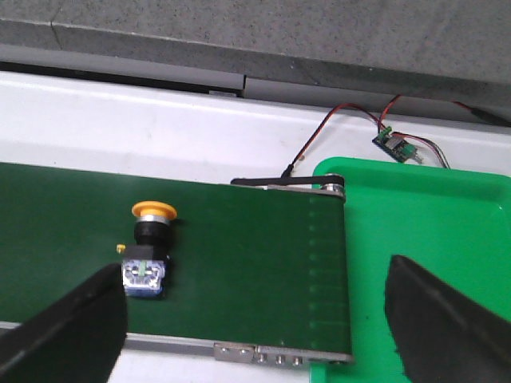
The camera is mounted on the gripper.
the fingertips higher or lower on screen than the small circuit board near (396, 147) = Lower.
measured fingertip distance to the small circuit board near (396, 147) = 0.435 m.
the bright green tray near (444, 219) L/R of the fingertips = Right.
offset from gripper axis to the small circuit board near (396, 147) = Right 0.178 m / down 0.064 m.
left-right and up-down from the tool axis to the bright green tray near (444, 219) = Right 0.217 m / down 0.130 m.
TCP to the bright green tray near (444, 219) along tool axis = 0.319 m.
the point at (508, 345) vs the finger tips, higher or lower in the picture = Lower.
